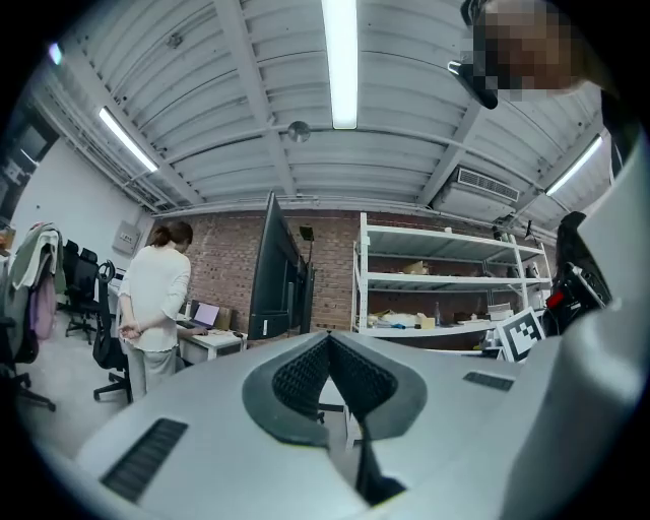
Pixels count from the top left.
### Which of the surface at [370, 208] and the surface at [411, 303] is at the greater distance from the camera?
the surface at [370, 208]

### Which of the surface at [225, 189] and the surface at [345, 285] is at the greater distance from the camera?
the surface at [225, 189]

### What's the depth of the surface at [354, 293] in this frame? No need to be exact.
1.7 m

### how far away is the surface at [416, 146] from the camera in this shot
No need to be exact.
1.4 m

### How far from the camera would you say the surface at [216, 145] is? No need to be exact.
1.5 m

